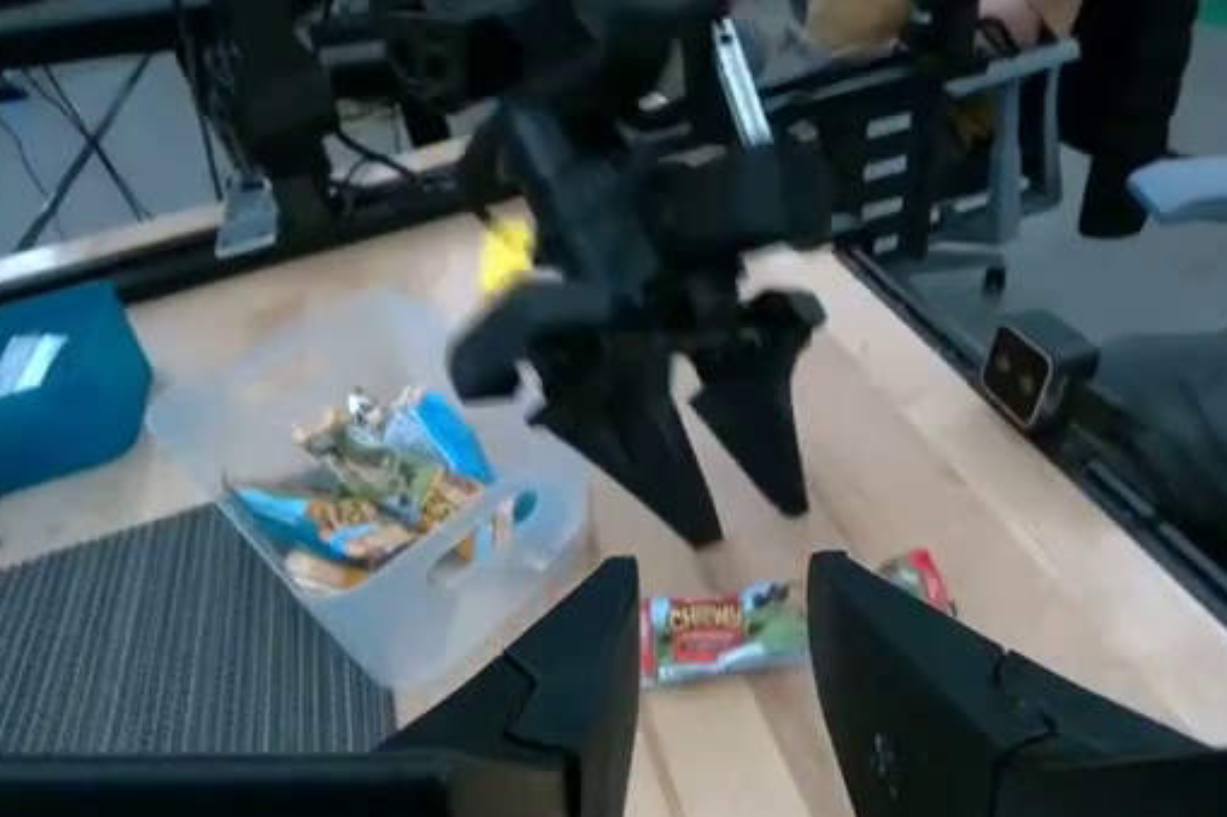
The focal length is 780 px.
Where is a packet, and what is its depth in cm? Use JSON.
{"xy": [726, 635], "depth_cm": 32.0}
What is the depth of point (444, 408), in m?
0.403
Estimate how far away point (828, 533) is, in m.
0.370
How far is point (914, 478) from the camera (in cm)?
38.7
